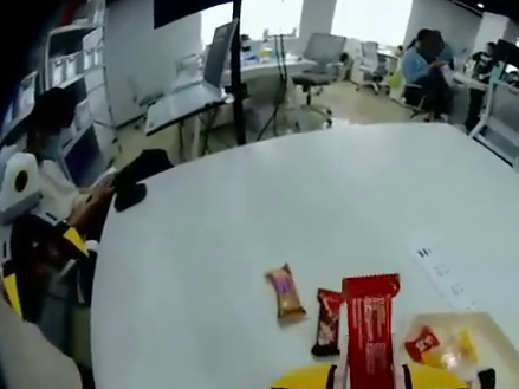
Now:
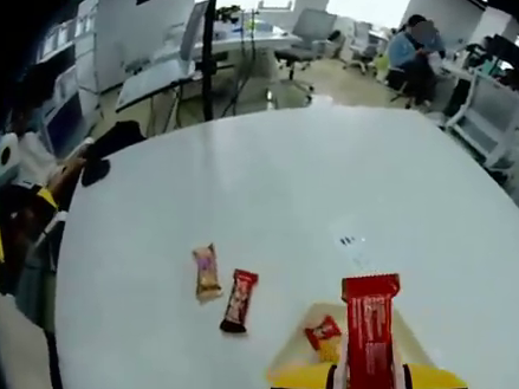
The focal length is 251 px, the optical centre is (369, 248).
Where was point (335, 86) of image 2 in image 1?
[351, 108]
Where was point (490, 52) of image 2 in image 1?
[495, 58]
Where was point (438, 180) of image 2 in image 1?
[486, 189]
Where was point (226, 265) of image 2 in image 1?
[306, 286]
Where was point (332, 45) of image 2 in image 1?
[344, 67]
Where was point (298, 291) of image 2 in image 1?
hidden
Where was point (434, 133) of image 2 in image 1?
[470, 144]
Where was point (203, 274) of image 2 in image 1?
[284, 297]
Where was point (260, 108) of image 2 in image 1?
[284, 133]
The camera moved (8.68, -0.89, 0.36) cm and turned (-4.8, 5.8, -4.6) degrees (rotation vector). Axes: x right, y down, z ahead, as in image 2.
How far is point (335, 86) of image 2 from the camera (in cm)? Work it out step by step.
Match in image 1: (351, 108)
Lens distortion: too large to triangulate
Depth ~ 269.4 cm
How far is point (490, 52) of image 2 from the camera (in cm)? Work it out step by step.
Match in image 1: (495, 58)
Lens distortion: too large to triangulate
Depth ~ 244.8 cm
